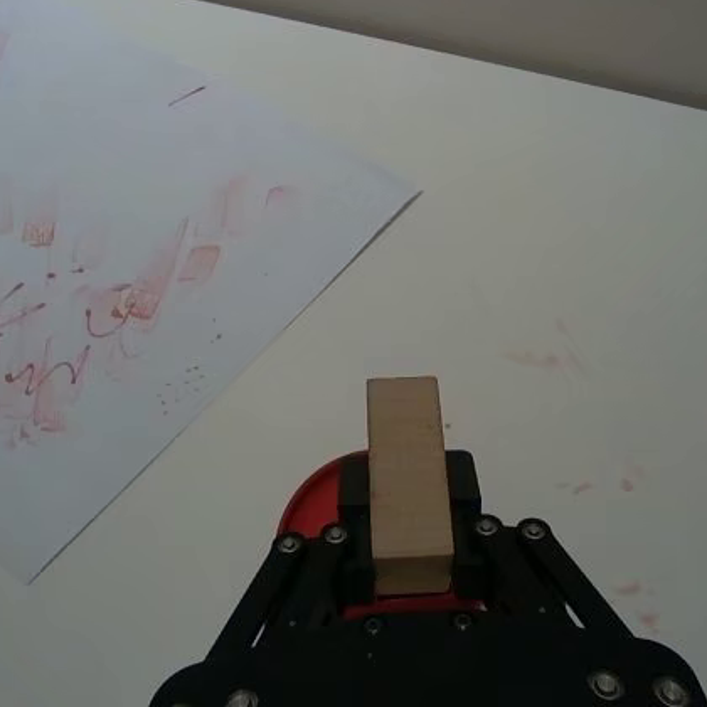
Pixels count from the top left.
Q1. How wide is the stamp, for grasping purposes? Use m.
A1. about 0.018 meters

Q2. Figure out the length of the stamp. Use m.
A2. about 0.050 meters

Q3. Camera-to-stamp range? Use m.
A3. about 0.152 meters

